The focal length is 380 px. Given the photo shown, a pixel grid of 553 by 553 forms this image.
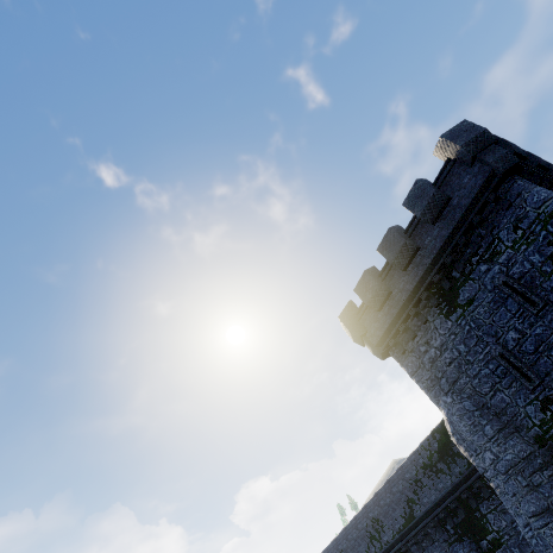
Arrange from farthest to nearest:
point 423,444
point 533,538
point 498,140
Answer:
point 423,444 > point 498,140 > point 533,538

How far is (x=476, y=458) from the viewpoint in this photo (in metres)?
14.7

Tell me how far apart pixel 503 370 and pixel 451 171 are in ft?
28.0

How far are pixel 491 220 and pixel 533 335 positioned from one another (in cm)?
483

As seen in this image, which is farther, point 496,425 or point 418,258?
point 418,258

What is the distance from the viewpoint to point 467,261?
16045 mm

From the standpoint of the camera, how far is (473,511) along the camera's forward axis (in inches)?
722

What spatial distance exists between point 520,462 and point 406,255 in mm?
9457

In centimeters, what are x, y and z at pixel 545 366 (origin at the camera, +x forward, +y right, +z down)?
(1344, 991, 336)

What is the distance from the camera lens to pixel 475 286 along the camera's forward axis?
1574 cm

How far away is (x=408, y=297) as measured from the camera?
1785cm

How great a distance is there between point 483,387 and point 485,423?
1.46 meters

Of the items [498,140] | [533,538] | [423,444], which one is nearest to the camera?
[533,538]

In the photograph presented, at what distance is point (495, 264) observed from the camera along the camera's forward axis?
15099mm

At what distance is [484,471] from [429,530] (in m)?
8.64

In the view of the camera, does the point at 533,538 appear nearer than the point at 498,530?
Yes

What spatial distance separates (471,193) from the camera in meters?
15.6

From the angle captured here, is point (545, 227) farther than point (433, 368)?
No

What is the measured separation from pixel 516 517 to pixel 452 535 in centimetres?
758

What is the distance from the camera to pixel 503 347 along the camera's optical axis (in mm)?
14614

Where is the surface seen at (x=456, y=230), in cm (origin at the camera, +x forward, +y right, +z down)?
(1608, 769, -194)

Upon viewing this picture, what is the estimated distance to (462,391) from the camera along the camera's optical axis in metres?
16.0

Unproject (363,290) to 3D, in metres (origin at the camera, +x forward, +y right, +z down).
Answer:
(19.56, 4.52, 0.79)
